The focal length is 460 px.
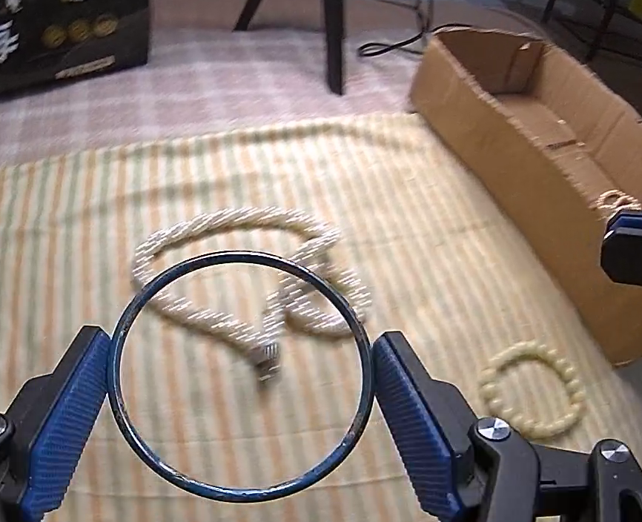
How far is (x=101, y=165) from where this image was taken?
0.242 meters

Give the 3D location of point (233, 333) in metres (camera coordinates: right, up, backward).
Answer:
(-0.038, -0.032, -0.198)

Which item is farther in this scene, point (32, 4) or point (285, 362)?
point (32, 4)

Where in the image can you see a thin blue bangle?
(179,474)

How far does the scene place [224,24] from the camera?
1.261 ft

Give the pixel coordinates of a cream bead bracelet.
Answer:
(534, 397)

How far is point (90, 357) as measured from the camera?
96 millimetres

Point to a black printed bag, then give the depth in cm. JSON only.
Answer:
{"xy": [1, 11], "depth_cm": 22.3}

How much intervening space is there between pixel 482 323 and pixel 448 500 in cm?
17.1

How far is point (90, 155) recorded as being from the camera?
0.791 feet

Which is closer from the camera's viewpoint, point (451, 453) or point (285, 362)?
point (451, 453)

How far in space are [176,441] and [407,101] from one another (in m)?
0.301

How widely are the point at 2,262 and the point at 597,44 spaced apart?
203.4 centimetres

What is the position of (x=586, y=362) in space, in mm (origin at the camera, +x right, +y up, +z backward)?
(157, -61, -230)

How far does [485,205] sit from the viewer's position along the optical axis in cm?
28.8

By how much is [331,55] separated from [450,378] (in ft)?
0.855

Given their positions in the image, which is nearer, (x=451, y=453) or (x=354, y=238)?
(x=451, y=453)

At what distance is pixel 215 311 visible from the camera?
0.206 meters

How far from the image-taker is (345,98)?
343 mm

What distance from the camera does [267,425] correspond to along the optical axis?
0.180 m
